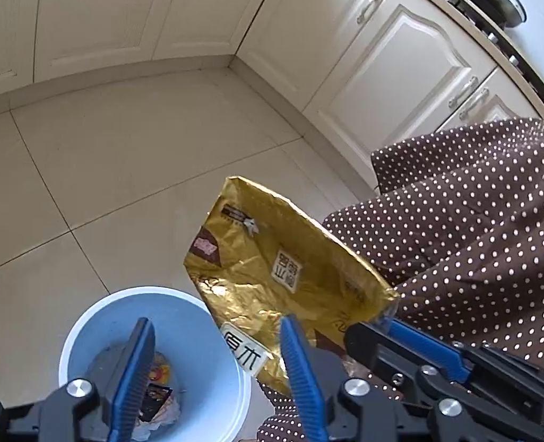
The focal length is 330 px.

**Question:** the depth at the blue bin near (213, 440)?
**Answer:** approximately 347 mm

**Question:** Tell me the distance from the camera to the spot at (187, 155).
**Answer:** approximately 924 mm

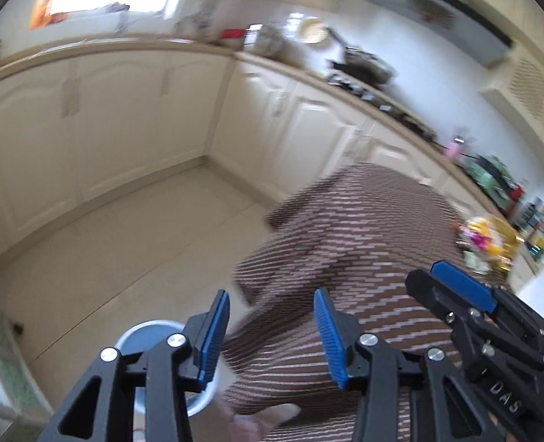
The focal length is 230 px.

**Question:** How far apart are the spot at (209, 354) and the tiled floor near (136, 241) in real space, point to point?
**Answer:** approximately 1006 mm

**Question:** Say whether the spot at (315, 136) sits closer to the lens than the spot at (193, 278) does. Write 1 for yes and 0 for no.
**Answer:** 0

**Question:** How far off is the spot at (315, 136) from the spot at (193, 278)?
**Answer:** approximately 832 mm

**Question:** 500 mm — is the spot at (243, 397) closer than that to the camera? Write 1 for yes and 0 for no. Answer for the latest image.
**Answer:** 1

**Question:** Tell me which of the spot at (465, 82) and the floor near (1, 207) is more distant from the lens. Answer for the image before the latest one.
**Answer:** the spot at (465, 82)

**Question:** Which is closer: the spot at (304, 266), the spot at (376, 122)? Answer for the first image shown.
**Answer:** the spot at (304, 266)

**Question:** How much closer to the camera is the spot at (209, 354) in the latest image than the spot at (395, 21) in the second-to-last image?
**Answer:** 789 mm

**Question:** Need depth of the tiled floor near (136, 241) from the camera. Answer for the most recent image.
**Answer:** approximately 900 mm

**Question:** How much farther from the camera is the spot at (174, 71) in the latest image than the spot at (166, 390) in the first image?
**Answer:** 325 mm

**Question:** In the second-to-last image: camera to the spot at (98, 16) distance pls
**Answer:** approximately 673 mm

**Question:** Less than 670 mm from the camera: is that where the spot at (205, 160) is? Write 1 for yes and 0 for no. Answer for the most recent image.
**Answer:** 0

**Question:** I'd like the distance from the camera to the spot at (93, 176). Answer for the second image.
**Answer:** approximately 803 mm

